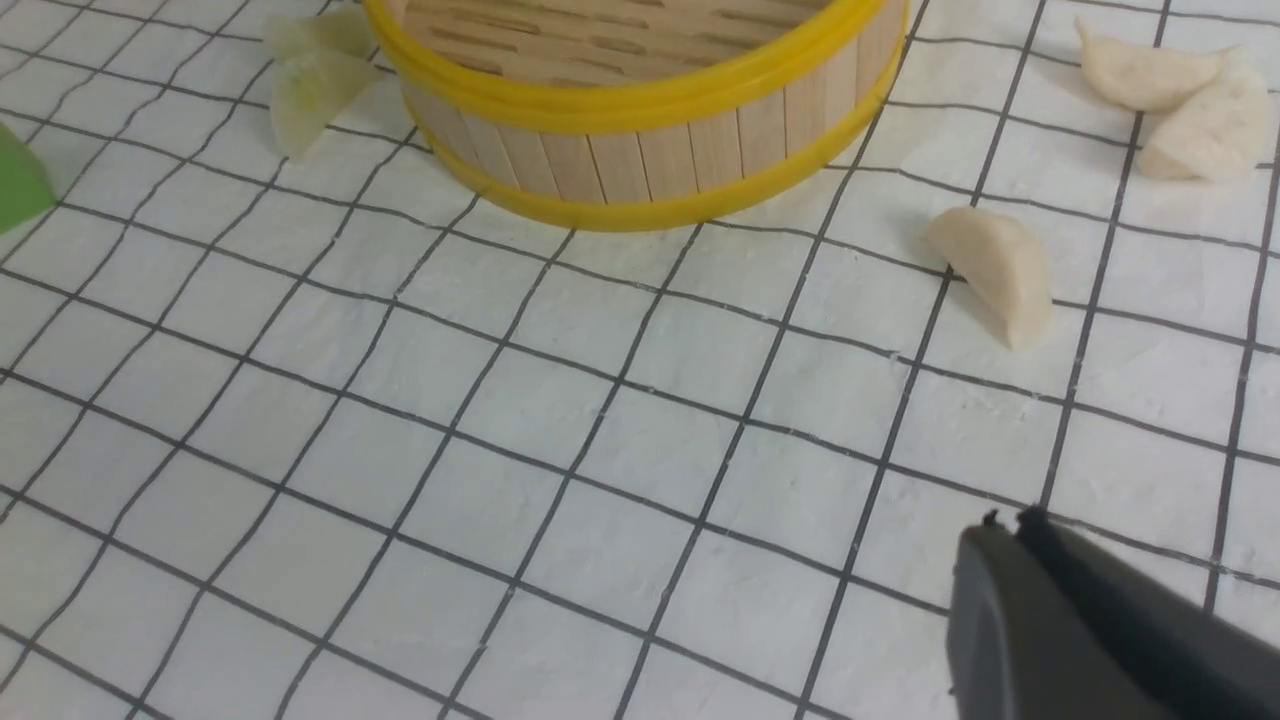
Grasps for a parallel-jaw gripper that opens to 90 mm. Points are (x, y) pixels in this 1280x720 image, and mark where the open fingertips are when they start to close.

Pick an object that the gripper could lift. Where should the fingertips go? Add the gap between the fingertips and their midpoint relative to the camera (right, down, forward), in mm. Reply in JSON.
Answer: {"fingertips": [[939, 297], [1049, 238]], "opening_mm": 47, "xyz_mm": [119, -39, 323]}

